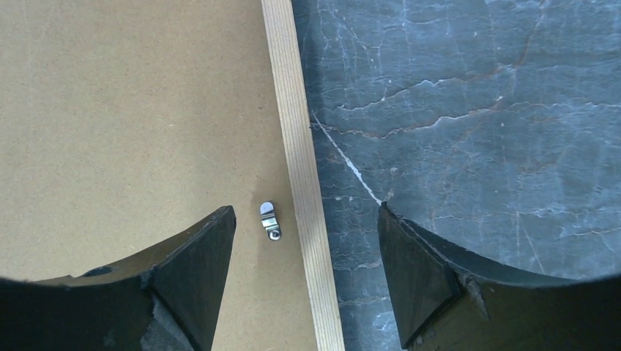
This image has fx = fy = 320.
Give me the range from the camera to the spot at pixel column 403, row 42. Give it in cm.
The depth is 17.0 centimeters.
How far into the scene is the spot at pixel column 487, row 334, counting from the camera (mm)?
Somewhere near 60 millimeters.
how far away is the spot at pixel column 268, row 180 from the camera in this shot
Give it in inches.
It's 7.0 inches away.
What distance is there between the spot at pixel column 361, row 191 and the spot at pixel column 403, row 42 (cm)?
I'd say 8.4 centimeters.
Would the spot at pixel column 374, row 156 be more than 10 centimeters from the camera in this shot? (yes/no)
yes
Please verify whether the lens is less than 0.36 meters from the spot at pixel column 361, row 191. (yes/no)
yes
